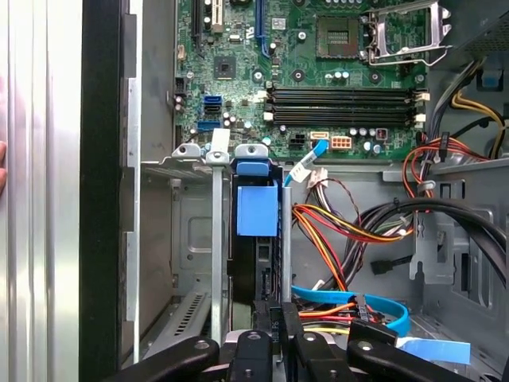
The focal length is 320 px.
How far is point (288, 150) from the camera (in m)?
0.305
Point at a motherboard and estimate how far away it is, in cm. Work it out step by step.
Pixel: (276, 72)
Edge pixels: (176, 78), (426, 80)
Span in pixels = sqrt((426 - 176)^2 + (80 - 78)^2) = 250 px
Physical span: about 24.2 cm
Distance from the camera = focal length * physical span / span in pixels = 320 * 24.2 / 250 = 31.0 cm
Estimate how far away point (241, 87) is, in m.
0.305
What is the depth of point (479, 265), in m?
0.291
